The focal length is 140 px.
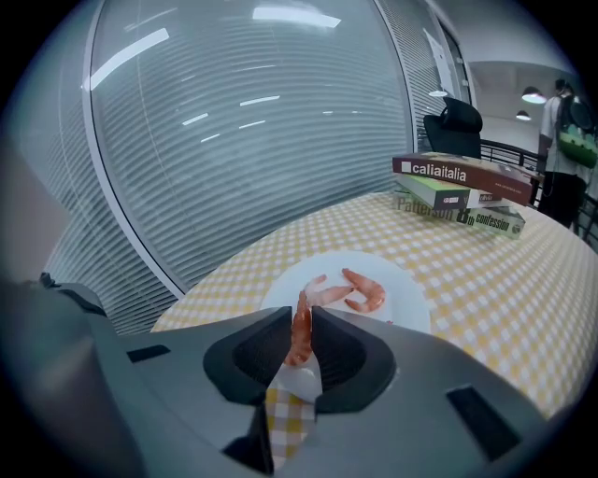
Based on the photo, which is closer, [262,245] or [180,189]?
[262,245]

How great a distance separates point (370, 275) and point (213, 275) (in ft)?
0.783

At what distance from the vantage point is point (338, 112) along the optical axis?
336mm

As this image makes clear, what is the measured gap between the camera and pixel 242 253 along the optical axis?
0.256 m

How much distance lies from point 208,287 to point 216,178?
0.265 metres

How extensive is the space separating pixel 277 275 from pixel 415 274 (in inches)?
6.47

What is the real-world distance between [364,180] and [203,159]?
517 millimetres

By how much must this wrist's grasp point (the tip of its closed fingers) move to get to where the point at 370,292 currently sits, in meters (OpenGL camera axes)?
(0.074, 0.002, -0.014)

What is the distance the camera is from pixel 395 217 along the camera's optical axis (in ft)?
0.739

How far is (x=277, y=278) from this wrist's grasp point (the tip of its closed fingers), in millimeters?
75

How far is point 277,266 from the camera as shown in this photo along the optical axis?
198 mm

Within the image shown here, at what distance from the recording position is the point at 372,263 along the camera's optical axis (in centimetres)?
14.8

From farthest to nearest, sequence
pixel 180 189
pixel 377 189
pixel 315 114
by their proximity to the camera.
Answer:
pixel 377 189 → pixel 315 114 → pixel 180 189

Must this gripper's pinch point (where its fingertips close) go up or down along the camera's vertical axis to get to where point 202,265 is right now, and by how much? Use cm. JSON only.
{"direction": "down", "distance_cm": 3.2}

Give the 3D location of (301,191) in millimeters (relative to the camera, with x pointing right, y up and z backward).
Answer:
(5, 141, -413)

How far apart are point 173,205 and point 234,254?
0.222 metres

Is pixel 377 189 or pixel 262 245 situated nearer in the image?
pixel 262 245

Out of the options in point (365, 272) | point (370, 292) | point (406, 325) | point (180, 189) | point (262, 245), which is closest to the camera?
point (406, 325)

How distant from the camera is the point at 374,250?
0.173 meters

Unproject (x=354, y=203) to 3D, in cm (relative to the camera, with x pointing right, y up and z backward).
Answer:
(13.1, 8.5, -31.8)

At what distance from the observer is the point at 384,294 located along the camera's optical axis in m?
0.115

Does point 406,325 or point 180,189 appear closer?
point 406,325

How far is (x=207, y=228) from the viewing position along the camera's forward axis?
1.160 feet

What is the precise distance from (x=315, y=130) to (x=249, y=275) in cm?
40.9

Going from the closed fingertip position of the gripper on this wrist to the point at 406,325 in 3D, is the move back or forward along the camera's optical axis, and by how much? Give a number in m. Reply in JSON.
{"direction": "back", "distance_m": 0.021}

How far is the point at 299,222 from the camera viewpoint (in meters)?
0.301

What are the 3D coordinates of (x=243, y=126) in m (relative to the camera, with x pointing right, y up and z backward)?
(-0.138, 0.276, -0.280)
